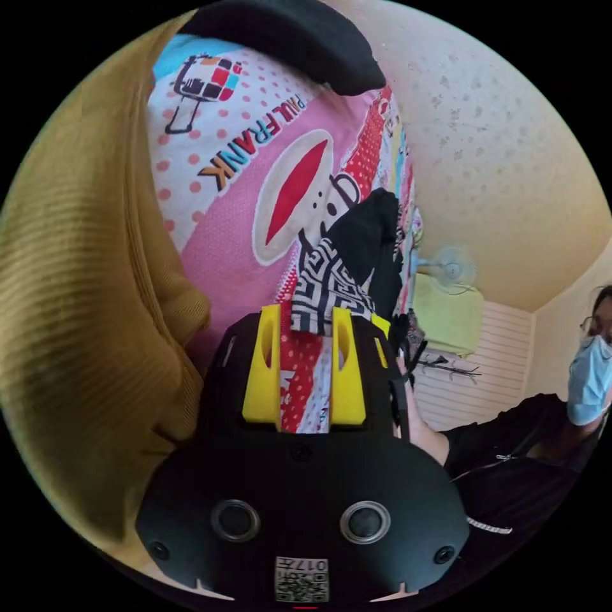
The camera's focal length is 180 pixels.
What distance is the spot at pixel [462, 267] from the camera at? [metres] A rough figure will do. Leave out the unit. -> 1.06
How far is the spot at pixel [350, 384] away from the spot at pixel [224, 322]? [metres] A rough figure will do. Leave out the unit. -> 0.10
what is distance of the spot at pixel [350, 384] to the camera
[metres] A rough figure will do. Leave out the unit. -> 0.07
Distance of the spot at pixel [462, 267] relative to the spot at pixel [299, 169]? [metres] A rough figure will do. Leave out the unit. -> 1.52
